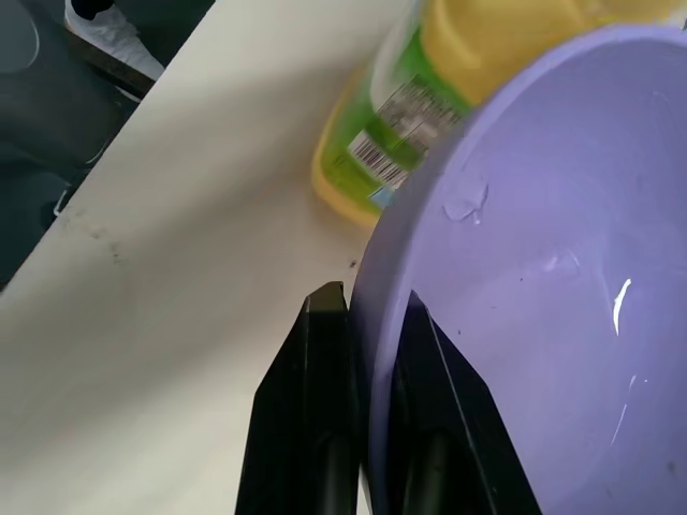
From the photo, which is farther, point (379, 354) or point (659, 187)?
point (659, 187)

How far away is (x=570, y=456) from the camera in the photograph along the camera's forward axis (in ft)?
0.458

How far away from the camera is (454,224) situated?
4.52 inches

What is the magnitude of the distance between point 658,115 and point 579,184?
26mm

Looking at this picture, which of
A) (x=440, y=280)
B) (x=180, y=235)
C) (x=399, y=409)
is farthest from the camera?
(x=180, y=235)

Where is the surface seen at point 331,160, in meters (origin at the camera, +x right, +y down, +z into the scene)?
(-0.003, -0.043, 0.188)

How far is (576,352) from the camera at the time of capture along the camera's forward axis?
0.467ft

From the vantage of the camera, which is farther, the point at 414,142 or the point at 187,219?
the point at 187,219

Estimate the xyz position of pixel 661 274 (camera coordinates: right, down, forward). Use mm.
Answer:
(111, 6, 143)

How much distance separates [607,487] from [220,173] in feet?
0.699

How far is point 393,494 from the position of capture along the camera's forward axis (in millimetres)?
62

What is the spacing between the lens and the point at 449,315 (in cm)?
12.2

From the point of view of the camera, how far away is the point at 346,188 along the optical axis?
19.0 centimetres

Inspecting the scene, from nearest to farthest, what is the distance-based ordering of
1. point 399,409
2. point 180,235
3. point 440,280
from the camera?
point 399,409, point 440,280, point 180,235

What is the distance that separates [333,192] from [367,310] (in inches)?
5.38

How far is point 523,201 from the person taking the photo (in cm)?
12.5

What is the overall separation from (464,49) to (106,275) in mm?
179

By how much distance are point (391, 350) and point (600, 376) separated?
0.392ft

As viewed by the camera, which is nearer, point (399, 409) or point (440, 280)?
point (399, 409)

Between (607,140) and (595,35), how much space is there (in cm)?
6.3

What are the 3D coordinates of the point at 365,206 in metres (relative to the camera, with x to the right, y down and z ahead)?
(0.013, -0.023, 0.196)

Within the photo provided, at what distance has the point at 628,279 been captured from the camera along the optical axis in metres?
0.145

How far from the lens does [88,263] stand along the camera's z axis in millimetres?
197
